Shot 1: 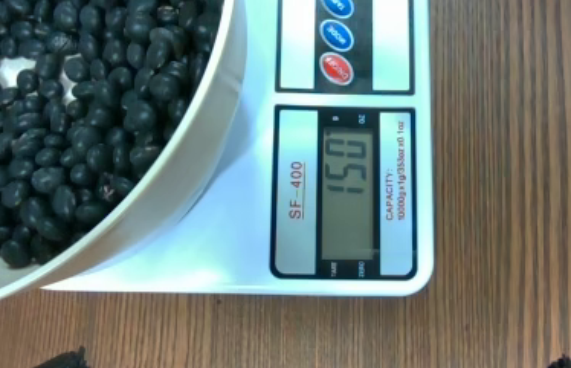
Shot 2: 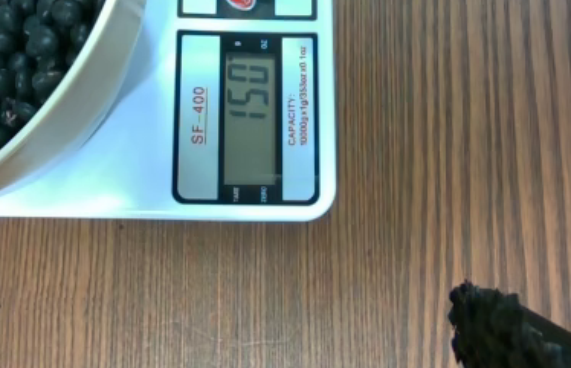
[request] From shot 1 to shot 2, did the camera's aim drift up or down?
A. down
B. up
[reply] A. down
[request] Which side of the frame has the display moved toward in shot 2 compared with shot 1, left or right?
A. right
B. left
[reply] B. left
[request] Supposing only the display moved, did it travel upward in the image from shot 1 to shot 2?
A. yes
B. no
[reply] A. yes
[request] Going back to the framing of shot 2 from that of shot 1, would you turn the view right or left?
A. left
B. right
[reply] B. right
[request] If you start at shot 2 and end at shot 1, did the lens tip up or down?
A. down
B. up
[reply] B. up
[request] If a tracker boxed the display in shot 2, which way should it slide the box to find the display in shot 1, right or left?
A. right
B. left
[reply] A. right
